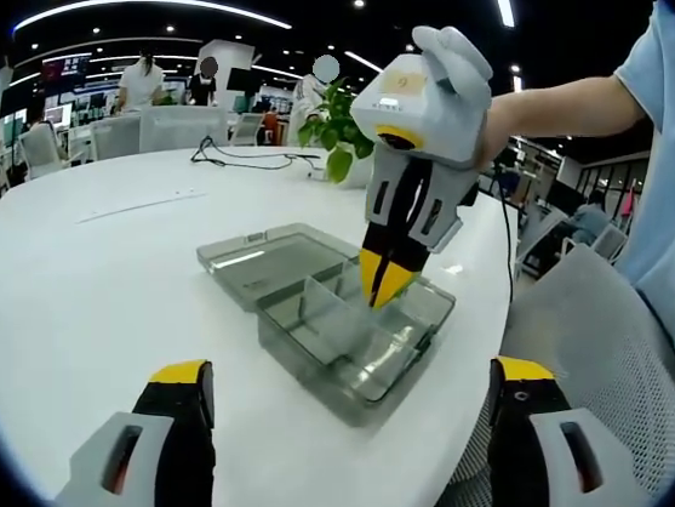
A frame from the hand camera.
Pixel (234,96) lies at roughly 311 cm from the camera.
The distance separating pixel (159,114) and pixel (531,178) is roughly 539 cm.
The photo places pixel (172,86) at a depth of 347 cm.
